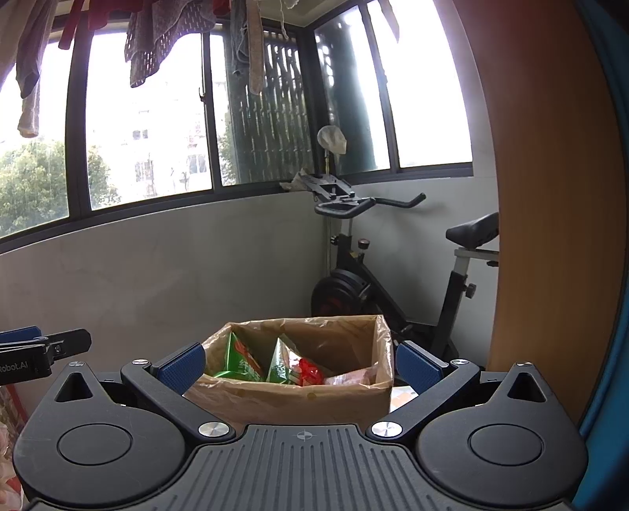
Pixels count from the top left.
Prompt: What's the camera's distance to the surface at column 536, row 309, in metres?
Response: 0.471 metres

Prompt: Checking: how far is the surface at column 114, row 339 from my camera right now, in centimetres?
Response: 107.1 centimetres

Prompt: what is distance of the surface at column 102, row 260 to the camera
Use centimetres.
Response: 100.9 centimetres

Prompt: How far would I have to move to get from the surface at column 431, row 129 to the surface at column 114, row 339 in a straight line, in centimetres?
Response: 178.0 centimetres

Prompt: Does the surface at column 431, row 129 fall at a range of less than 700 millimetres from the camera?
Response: no

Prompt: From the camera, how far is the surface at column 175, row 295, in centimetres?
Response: 123.4 centimetres

